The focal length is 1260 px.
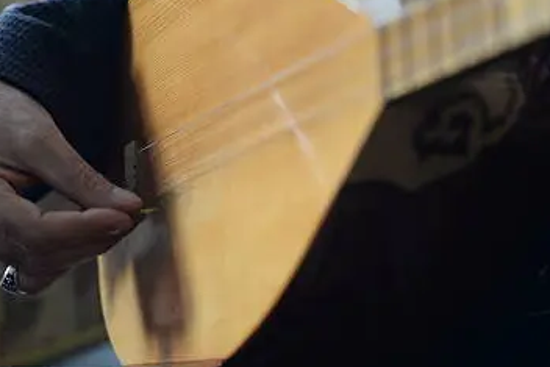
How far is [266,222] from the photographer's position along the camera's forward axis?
24.2 inches

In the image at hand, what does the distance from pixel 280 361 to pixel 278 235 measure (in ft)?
0.24

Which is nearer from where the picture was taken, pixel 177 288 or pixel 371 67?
pixel 371 67

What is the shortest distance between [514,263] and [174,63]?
0.25 metres

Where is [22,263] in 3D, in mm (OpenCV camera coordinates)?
(-158, 50, 780)

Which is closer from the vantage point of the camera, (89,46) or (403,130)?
(403,130)

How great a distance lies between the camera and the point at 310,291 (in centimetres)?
59

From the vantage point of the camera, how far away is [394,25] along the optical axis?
492mm

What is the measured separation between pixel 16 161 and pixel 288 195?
24cm

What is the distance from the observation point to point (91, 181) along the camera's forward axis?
767mm

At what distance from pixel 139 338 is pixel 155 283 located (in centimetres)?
4

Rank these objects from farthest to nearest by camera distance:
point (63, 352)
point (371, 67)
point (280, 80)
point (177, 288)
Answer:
1. point (63, 352)
2. point (177, 288)
3. point (280, 80)
4. point (371, 67)

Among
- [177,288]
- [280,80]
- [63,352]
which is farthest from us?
[63,352]

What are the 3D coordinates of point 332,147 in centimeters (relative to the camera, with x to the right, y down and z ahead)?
(2, -2, 54)

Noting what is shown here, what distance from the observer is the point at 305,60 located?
1.89 feet

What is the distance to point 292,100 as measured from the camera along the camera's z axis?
0.59 metres

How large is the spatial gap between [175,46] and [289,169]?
7.7 inches

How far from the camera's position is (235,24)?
67cm

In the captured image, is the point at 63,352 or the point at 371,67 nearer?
the point at 371,67

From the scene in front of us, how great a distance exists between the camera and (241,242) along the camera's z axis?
648mm

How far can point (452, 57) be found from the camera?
1.48 ft

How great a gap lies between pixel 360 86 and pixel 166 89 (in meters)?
0.27

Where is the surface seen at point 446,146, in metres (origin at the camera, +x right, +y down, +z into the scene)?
(0.07, -0.02, 0.53)
